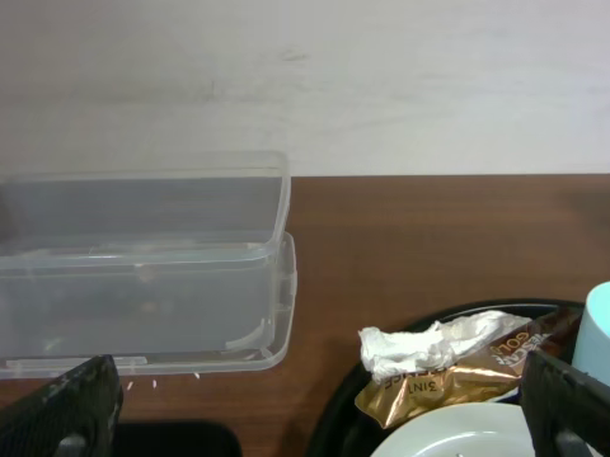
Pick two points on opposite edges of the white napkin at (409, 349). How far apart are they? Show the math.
Actual size ≈ 9.4 cm
Endpoints: (361, 356), (498, 337)
Apparent size = √((498 − 361)² + (356 − 337)²) = 138 px
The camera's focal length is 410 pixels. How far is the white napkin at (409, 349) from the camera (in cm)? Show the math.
Distance from the camera = focal length × actual size / apparent size = 410 × 9.4 / 138 = 27.9 cm
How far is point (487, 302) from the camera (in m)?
0.342
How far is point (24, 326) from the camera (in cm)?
30.2
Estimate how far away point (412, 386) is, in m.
0.246
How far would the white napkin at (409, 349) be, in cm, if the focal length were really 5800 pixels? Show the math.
Distance from the camera = focal length × actual size / apparent size = 5800 × 9.4 / 138 = 395.1 cm
